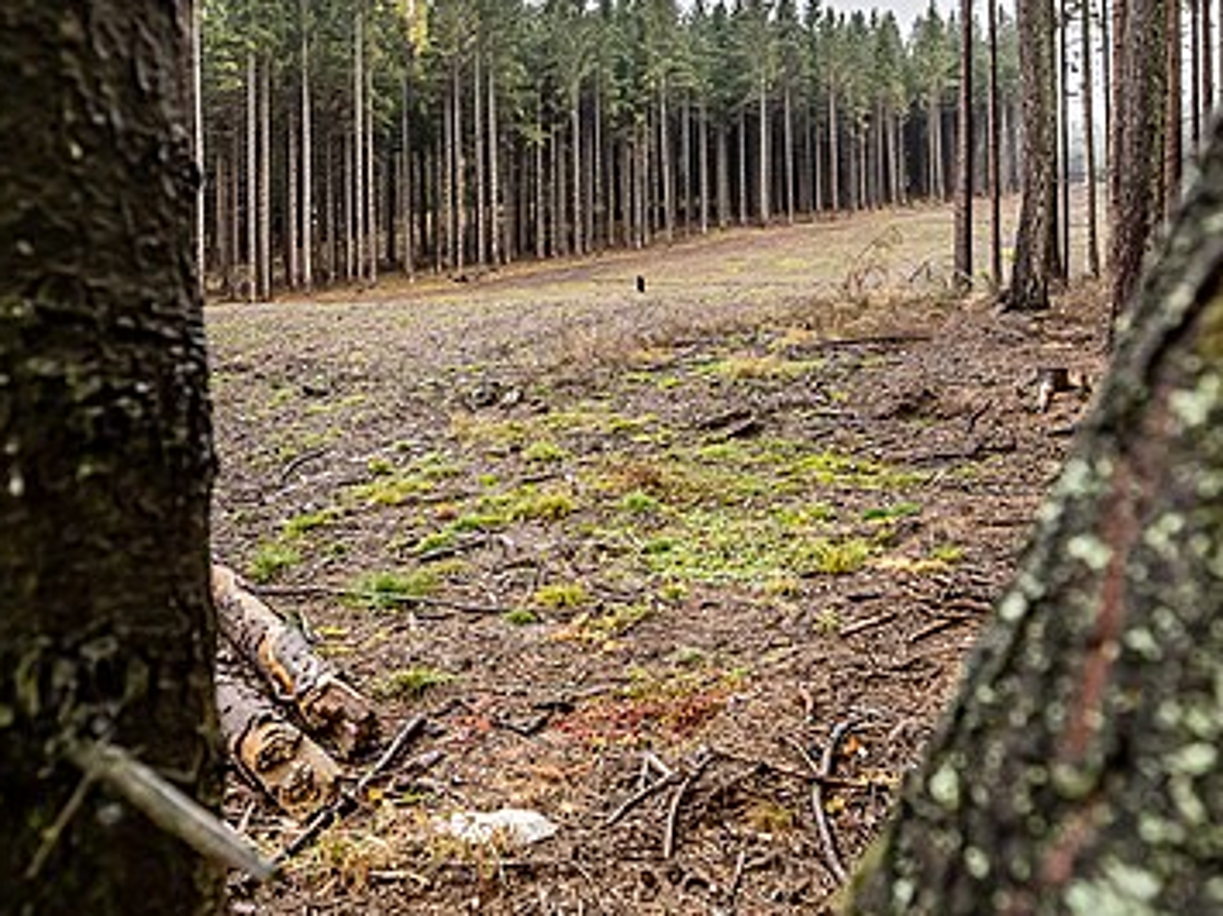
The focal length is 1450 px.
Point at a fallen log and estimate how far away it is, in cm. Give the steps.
Pixel: (291, 666)
Edges: (211, 573), (366, 745)
Size in pixels = sqrt((366 - 211)^2 + (745 - 573)^2) = 232 px
True size ≈ 79.2 cm
Depth = focal length * true size / size in pixels = 1450 * 79.2 / 232 = 495.0 cm
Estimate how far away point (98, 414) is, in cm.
299.8
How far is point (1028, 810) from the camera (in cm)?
282.5
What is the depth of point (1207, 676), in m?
2.774
